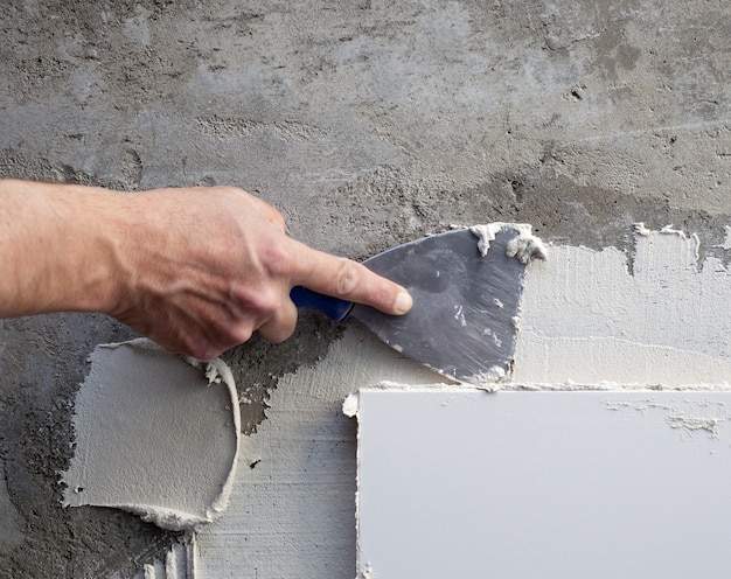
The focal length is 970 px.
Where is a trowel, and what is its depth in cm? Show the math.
Position in the image: (445, 302)
Opposite edges: (291, 295), (517, 307)
Span in pixels = √((517 − 291)² + (307 − 295)²) = 226 px
Actual span ≈ 14.4 cm
Depth = focal length × actual span ÷ span in pixels = 970 × 14.4 ÷ 226 = 61.8 cm
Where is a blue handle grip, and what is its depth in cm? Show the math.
Position in the image: (321, 302)
Opposite edges: (290, 292), (349, 312)
Span in pixels = √((349 − 290)² + (312 − 292)²) = 62 px
Actual span ≈ 3.9 cm
Depth = focal length × actual span ÷ span in pixels = 970 × 3.9 ÷ 62 = 61.0 cm
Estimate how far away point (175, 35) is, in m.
0.647
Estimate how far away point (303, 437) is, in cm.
62.6
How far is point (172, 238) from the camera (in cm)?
55.7
